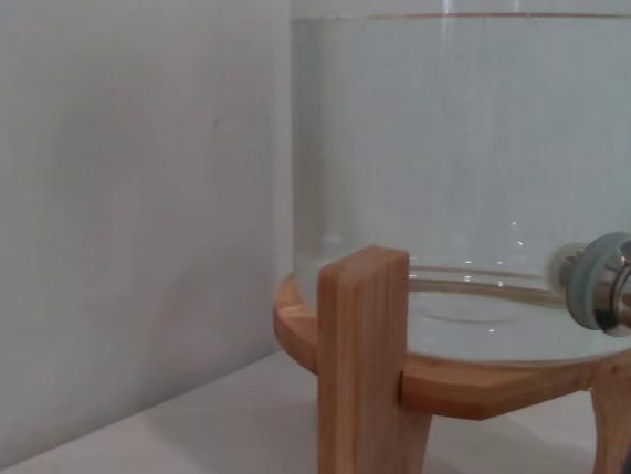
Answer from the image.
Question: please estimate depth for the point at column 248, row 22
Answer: 15.5 in

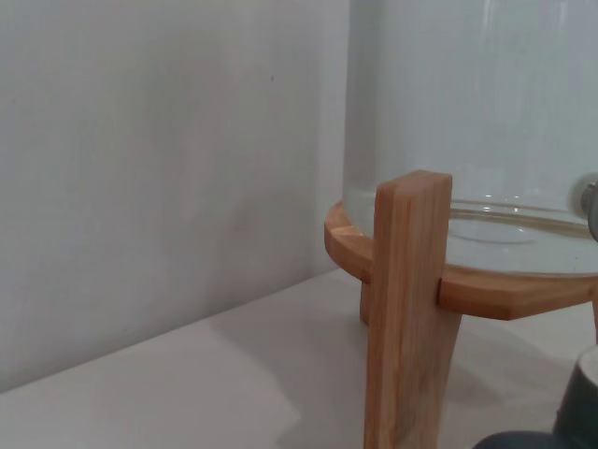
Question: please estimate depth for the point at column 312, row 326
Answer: 15.4 in

